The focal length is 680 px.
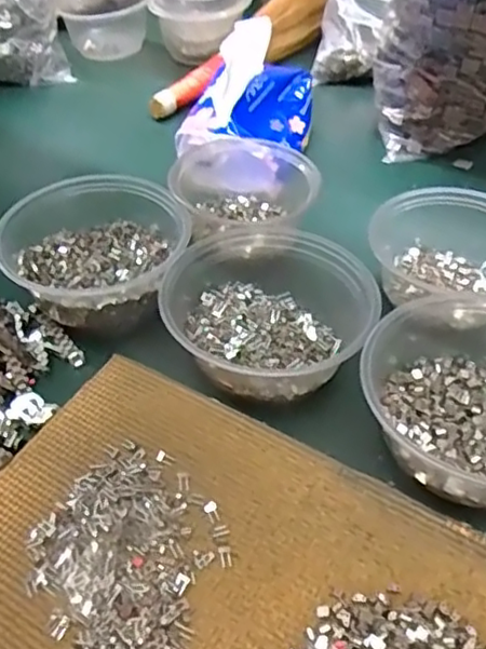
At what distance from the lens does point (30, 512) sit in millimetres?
372

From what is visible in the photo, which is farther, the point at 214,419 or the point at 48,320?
the point at 48,320

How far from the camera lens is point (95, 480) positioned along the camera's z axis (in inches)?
15.01

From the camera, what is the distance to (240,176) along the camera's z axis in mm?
596

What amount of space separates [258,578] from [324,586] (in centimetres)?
3.4

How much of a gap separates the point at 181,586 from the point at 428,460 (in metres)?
0.150

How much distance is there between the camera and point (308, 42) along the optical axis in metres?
0.769

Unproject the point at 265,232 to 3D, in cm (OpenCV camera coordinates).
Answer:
(1.6, -7.0, 52.1)

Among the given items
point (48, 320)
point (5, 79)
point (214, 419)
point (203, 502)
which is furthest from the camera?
point (5, 79)

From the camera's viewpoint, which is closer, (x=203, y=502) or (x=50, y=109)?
(x=203, y=502)

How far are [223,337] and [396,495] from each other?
5.67 inches

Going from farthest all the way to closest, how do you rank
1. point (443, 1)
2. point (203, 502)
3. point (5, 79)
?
1. point (5, 79)
2. point (443, 1)
3. point (203, 502)

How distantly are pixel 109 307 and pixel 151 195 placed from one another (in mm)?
91

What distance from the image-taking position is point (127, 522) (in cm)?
36.3

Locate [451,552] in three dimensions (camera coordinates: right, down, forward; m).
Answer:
(0.110, 0.120, 0.365)

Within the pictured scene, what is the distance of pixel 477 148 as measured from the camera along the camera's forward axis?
2.151ft

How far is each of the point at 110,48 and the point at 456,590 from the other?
69.3 centimetres

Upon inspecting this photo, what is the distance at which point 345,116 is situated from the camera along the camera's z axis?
0.748m

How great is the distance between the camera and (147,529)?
36.2 cm

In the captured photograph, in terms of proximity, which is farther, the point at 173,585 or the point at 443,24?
the point at 443,24

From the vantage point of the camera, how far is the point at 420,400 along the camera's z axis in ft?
1.366

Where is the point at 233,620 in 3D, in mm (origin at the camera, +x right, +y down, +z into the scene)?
(-5, 146, 334)

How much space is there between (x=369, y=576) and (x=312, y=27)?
61.5cm
